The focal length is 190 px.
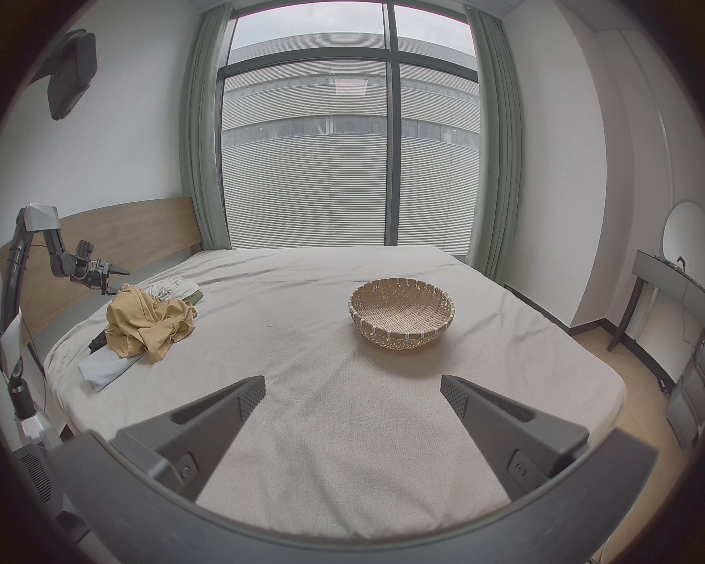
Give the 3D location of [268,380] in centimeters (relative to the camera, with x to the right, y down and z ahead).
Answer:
(-16.8, 19.6, 33.8)

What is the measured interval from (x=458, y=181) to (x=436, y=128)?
1.522ft

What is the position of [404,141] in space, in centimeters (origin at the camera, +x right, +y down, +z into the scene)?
(39.8, -106.4, 119.8)

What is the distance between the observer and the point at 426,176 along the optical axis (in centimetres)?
129.9

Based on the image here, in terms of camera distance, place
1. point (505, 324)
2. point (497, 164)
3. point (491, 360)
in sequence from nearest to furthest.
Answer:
point (491, 360)
point (505, 324)
point (497, 164)

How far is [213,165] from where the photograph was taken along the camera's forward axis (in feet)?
3.668

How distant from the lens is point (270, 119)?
3.781ft

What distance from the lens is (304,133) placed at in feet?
4.020

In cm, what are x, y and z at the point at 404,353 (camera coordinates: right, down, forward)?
(12.0, 16.0, 40.9)

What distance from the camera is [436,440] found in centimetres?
22.2

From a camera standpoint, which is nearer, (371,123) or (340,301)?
(340,301)

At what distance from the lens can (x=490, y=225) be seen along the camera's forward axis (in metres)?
1.305

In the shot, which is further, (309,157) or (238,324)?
(309,157)

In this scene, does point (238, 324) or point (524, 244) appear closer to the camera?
point (238, 324)

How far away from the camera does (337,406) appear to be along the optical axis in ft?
0.962

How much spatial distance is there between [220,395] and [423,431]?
30.7cm

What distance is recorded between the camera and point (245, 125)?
3.773 ft

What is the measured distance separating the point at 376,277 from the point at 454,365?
1.725ft

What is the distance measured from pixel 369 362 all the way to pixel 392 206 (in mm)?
1259

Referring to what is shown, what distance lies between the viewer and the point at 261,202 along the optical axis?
4.608ft

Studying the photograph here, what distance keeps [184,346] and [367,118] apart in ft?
5.827

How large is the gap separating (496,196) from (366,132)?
1161 millimetres

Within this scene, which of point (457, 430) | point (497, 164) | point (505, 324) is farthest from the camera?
point (497, 164)
